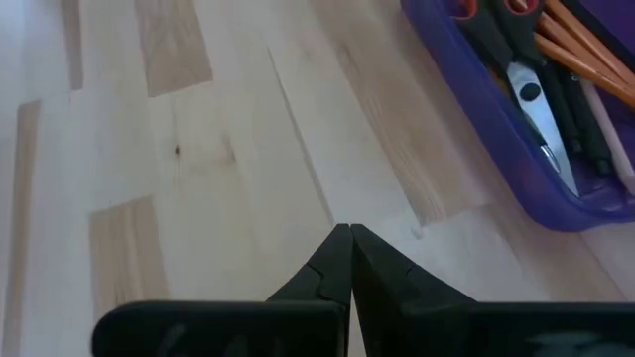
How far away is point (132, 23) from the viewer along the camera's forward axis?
0.254 meters

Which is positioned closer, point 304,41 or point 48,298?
point 48,298

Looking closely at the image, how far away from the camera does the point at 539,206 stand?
0.167 meters

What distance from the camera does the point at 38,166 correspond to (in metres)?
0.201

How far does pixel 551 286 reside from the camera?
162 mm

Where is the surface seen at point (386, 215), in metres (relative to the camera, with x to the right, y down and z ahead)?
(0.038, 0.019, 0.181)

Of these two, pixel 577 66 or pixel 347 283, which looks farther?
pixel 577 66

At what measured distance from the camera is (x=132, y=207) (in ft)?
0.614

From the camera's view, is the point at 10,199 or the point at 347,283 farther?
the point at 10,199

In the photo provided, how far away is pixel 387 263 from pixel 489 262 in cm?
12.2

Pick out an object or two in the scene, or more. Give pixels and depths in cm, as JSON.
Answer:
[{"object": "box", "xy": [541, 188], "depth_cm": 15.8}]

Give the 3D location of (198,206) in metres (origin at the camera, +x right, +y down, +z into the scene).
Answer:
(-0.069, 0.015, 0.186)

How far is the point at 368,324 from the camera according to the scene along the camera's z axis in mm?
80

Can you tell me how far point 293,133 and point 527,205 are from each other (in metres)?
0.141

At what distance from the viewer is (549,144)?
0.592 feet

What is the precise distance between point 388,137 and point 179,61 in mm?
161

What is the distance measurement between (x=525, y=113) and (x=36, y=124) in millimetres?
313

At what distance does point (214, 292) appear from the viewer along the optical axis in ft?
0.545
